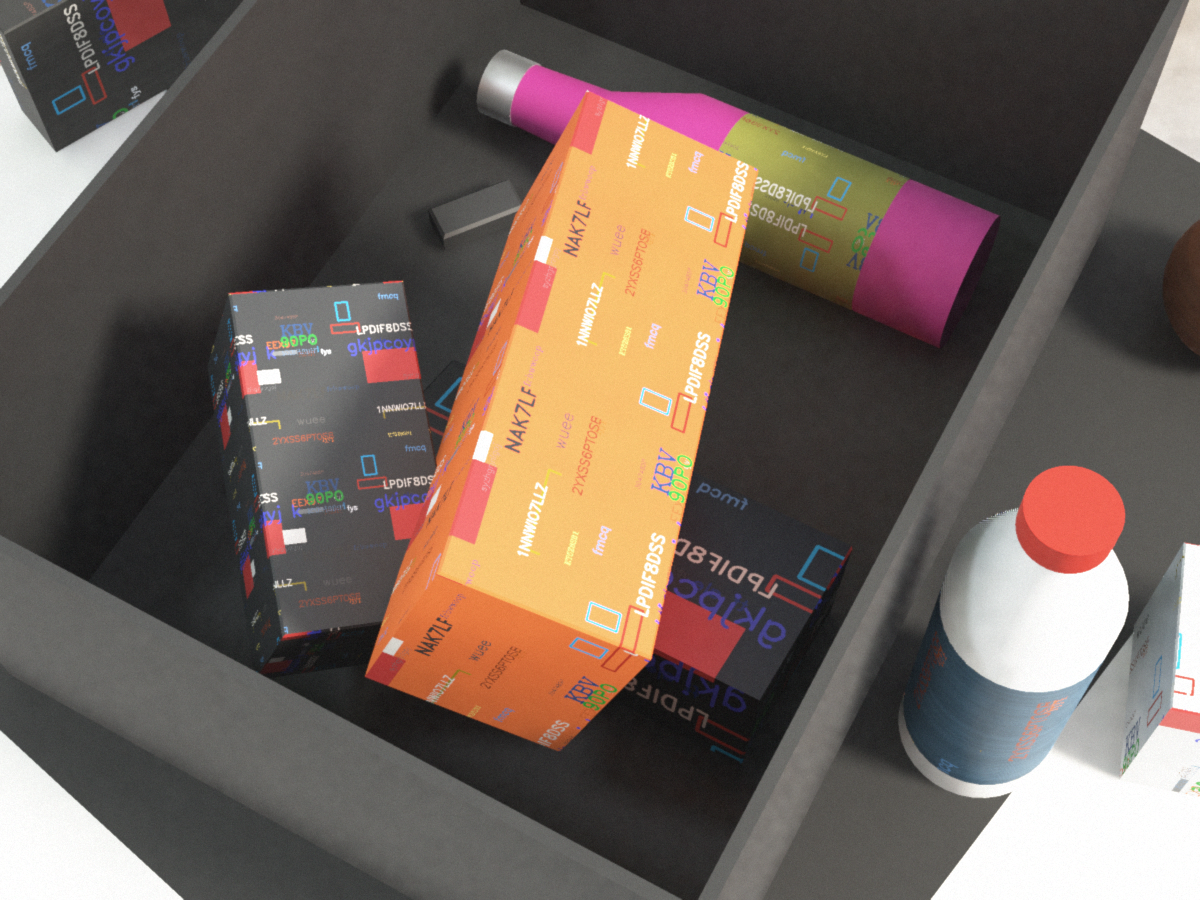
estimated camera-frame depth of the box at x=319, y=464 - 0.60 metres
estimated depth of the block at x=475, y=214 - 0.80 metres
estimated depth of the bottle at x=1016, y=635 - 0.57 metres
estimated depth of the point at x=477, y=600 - 0.53 metres
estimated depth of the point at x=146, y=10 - 0.82 metres
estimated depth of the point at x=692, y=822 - 0.68 metres
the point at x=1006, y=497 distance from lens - 0.75 metres
